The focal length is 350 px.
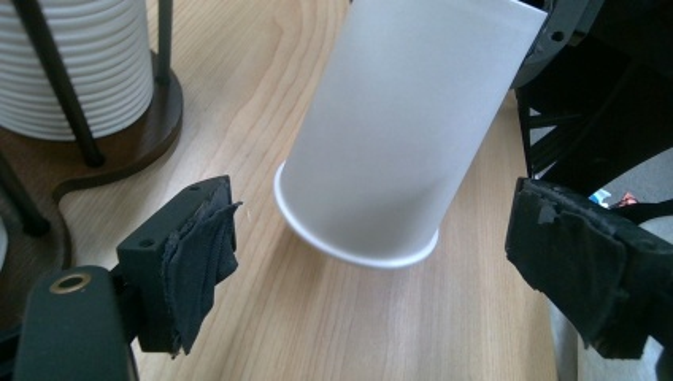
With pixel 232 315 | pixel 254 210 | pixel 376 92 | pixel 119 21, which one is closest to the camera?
pixel 376 92

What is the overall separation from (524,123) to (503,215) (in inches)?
5.54

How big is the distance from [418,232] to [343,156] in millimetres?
43

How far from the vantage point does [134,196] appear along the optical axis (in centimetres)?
17.2

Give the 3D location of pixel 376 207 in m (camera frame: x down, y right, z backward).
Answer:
(0.006, 0.014, -0.124)

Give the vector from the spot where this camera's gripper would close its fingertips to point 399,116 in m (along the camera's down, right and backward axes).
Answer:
(-0.025, 0.010, 0.004)

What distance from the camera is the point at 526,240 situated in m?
0.078

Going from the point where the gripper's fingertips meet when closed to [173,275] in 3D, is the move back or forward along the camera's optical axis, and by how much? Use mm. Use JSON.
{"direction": "back", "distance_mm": 46}

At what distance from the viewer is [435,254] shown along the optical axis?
22.2 centimetres

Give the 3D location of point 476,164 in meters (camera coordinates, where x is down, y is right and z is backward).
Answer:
(-0.022, 0.117, -0.287)

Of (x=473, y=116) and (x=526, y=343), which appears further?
(x=526, y=343)

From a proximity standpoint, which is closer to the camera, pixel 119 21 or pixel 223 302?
pixel 119 21

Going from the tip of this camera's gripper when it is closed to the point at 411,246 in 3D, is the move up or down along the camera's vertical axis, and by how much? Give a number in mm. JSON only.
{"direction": "down", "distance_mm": 20}

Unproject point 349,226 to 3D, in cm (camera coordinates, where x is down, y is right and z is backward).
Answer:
(1.3, 0.5, -12.9)

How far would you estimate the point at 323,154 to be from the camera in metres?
0.125

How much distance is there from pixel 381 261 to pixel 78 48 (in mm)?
142

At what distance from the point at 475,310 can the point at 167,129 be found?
20.9 cm

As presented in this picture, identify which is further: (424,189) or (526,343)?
(526,343)

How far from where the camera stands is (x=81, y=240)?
6.05 inches

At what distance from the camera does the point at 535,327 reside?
221mm

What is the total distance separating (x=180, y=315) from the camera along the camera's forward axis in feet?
0.223

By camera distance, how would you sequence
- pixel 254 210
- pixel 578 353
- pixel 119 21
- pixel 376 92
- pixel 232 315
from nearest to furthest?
pixel 376 92 → pixel 119 21 → pixel 232 315 → pixel 254 210 → pixel 578 353

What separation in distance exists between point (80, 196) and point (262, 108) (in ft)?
0.381

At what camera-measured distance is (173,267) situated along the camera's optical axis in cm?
6.6

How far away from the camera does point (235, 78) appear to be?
0.239m

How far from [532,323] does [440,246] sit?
0.251 ft

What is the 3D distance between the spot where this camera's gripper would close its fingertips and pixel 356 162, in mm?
14
